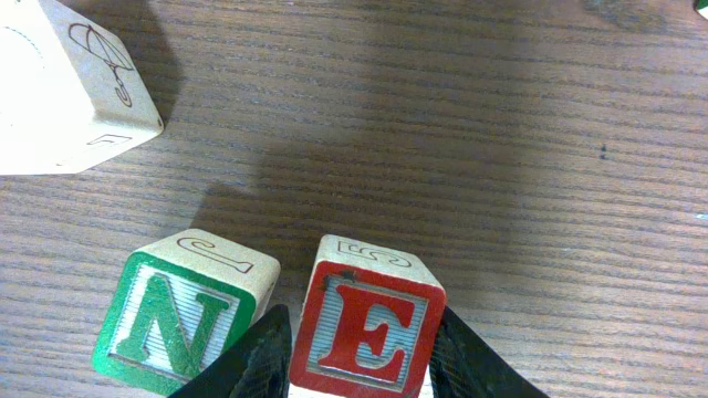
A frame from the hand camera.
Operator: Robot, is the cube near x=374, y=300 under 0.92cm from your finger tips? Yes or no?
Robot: no
